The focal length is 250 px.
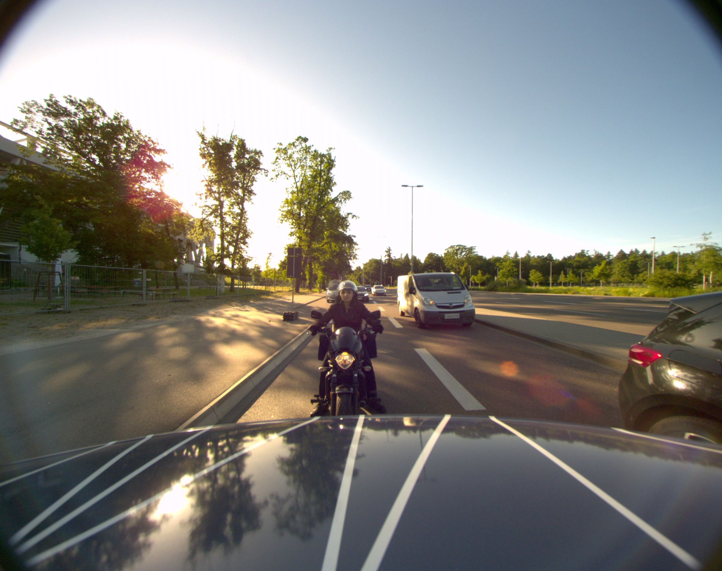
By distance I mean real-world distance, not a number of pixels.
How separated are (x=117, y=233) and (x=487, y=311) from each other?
110 ft

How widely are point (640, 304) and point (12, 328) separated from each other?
3019cm

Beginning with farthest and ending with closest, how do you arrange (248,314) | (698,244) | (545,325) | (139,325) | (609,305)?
(698,244)
(609,305)
(248,314)
(139,325)
(545,325)

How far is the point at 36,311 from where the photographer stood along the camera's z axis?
447 inches

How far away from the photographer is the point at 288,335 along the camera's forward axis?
7.86 m

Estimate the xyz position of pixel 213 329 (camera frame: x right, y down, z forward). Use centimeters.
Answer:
(-509, 140, 870)

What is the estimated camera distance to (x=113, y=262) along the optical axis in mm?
25412

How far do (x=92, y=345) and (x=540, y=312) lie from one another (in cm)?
1762

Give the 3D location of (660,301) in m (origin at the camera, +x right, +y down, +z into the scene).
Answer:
(20.81, 0.93, 17.69)

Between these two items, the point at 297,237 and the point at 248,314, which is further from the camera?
the point at 297,237

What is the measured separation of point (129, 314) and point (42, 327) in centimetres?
351

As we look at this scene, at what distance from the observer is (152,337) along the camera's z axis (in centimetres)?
723

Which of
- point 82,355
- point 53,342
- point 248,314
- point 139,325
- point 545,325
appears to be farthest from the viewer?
point 248,314

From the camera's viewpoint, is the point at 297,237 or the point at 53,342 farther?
the point at 297,237

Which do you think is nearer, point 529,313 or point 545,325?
point 545,325

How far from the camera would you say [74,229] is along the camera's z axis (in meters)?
22.2

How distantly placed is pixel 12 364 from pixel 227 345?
352 cm

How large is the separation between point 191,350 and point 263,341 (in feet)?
5.28

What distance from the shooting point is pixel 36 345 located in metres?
6.01

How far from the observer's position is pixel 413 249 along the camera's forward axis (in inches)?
1092

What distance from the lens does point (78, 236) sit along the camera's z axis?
22.1 m

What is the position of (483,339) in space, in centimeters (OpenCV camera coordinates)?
(347, 146, 727)

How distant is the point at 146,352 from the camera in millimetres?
5685
